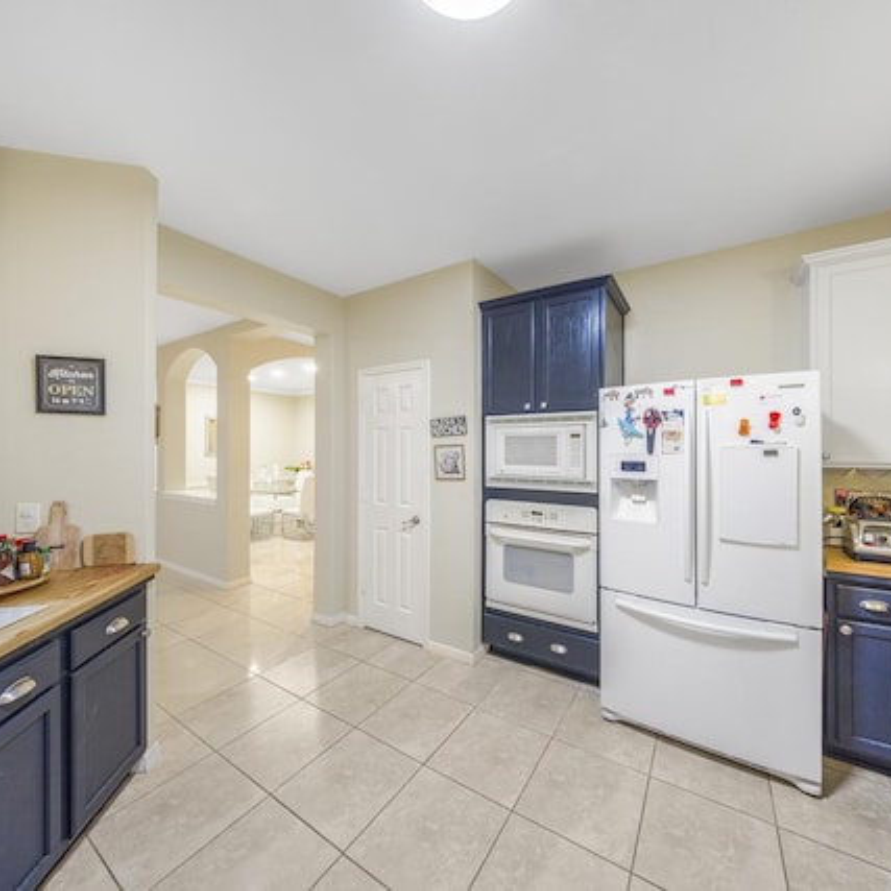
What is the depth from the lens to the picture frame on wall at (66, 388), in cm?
172.9
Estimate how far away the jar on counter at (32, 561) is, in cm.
156.5
